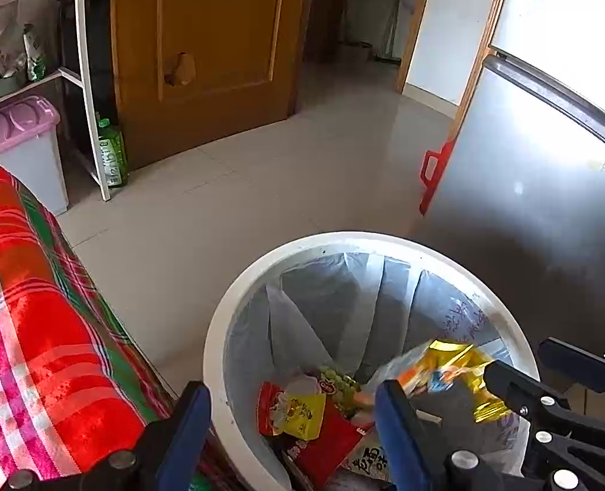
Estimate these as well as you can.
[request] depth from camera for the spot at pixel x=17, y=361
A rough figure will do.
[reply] 13 cm.
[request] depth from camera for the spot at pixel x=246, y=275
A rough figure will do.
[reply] 25 cm.
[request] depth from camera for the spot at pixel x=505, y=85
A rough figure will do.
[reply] 48 cm.
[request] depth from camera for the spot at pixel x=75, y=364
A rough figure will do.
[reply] 14 cm.
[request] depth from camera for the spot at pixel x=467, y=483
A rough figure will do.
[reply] 6 cm.
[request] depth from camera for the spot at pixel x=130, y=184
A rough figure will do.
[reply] 109 cm.
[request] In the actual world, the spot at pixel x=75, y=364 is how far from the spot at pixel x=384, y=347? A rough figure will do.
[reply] 30 cm.
